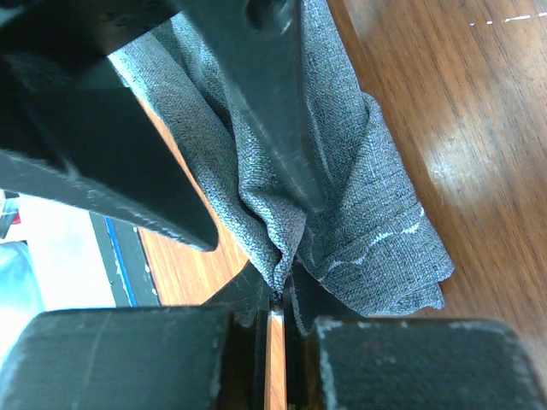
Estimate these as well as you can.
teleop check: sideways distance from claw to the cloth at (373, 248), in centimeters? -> For the fingers to line up with the cloth at (373, 248), the hand should shift 3.7 centimeters right.
